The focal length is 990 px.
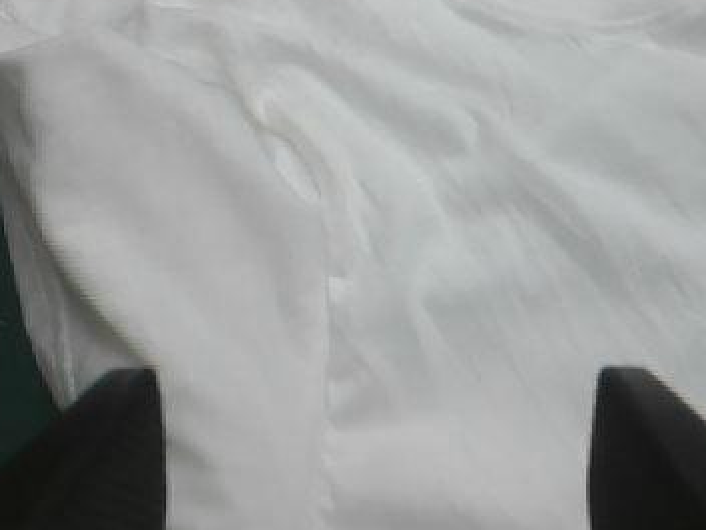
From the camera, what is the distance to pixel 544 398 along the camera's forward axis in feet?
1.031

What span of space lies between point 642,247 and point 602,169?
0.097ft

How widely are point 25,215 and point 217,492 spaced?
0.109 meters

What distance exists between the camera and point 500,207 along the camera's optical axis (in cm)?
32.9

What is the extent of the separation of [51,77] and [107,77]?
16mm

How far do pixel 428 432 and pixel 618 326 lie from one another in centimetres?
7.3

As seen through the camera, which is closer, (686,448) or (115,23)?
(686,448)

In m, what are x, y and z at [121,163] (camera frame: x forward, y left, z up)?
(0.284, 0.066, 0.029)

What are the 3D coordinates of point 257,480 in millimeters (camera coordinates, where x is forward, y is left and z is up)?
(272, 25, -57)

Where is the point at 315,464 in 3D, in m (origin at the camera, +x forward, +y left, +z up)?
(0.283, 0.010, -0.055)

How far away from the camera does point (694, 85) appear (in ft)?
1.111

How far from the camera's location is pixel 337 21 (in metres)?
0.338

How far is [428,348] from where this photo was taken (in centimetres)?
31.7

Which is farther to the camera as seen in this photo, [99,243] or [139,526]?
[99,243]

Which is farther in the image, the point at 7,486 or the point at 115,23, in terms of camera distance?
the point at 115,23

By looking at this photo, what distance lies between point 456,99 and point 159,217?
0.372 ft

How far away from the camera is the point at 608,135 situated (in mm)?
338

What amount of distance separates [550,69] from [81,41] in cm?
15.9

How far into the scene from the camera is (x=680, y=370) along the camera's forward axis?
1.056 ft

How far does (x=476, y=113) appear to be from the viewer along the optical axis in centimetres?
33.6

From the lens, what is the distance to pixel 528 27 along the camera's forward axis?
34.6 centimetres
